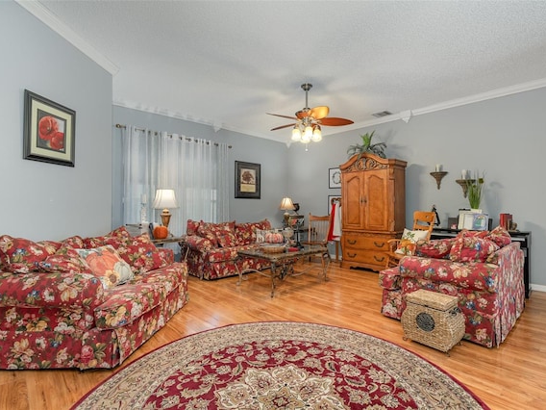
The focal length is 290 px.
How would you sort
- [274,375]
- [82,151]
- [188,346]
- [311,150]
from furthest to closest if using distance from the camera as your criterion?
1. [311,150]
2. [82,151]
3. [188,346]
4. [274,375]

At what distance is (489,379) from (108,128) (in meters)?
4.39

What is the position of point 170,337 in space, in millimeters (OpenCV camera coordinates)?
(-909, 1176, 2645)

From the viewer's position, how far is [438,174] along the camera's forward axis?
187 inches

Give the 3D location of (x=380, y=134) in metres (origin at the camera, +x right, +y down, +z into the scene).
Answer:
(2.07, -1.37, 5.63)

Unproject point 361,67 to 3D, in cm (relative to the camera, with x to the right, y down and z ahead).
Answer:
(107, -165, 351)

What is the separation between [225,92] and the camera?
436cm

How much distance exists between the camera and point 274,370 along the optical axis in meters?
2.07

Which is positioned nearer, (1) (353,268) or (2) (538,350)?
(2) (538,350)

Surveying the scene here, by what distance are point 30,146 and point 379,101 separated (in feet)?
14.6

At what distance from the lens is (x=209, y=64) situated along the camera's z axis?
3.52 m

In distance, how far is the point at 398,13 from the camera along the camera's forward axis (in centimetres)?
254

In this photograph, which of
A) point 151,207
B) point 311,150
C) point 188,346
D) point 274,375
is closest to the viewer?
point 274,375

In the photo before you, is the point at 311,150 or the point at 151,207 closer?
the point at 151,207

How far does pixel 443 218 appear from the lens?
4804 millimetres

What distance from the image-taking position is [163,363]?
86.2 inches

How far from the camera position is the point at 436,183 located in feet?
16.0

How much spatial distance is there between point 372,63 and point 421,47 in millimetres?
529

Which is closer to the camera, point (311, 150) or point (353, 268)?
point (353, 268)

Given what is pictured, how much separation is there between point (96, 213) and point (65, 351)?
1691mm

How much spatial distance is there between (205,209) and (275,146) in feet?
8.02

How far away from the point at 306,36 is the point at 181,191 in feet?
11.1

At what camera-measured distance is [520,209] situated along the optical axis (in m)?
4.09
